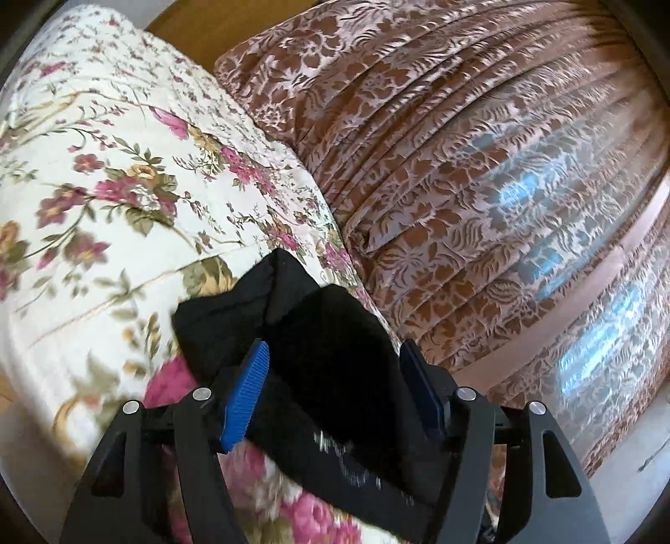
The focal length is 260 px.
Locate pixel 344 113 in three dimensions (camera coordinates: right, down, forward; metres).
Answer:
(0.021, -0.375, 0.495)

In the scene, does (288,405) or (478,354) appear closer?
(288,405)

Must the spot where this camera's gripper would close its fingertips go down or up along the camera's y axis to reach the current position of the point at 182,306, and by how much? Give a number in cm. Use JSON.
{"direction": "up", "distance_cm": 2.2}

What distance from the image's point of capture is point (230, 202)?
0.243 meters

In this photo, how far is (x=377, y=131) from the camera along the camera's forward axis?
1.694 feet

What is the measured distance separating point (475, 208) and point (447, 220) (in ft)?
0.258

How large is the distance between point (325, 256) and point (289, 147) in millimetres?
332

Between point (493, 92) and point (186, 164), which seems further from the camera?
point (493, 92)

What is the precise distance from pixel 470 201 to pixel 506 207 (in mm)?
97

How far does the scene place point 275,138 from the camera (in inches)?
21.80

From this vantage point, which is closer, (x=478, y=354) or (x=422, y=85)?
(x=422, y=85)

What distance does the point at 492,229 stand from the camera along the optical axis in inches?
20.29

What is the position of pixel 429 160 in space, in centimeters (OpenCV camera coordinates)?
(20.3, -26.0, 49.5)

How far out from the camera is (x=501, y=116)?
42.9cm

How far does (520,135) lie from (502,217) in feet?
0.740

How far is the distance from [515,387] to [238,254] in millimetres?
824

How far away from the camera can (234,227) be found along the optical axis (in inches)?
8.84

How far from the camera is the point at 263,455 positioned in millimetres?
109

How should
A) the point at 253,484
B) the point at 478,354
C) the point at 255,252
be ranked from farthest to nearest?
the point at 478,354 > the point at 255,252 > the point at 253,484

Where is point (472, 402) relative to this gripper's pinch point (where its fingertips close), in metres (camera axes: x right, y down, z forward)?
(0.043, 0.003, -0.065)

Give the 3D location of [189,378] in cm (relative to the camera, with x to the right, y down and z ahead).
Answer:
(-6.5, 4.4, 9.7)

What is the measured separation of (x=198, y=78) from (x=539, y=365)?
3.661 ft

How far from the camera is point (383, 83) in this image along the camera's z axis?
0.444m

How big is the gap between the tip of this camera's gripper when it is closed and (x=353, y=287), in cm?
38.1

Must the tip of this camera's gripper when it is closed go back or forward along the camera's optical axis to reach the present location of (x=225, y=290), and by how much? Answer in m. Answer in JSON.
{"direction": "forward", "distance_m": 0.029}

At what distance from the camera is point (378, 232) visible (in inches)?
23.08

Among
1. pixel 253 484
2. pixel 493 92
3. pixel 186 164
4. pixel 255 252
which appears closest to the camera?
pixel 253 484
